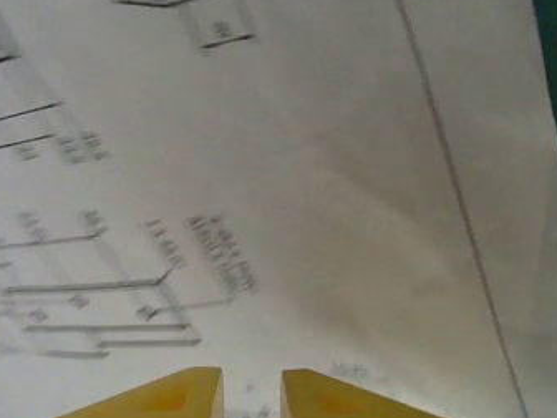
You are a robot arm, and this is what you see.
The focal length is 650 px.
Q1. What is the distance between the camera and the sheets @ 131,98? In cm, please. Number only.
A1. 8.5

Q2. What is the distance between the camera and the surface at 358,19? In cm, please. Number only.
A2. 6.7

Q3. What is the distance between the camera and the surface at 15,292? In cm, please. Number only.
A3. 12.7

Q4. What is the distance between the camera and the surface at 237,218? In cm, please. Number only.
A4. 9.2

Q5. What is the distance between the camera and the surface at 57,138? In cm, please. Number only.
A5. 9.5

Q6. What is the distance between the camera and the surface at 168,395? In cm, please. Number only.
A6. 8.2

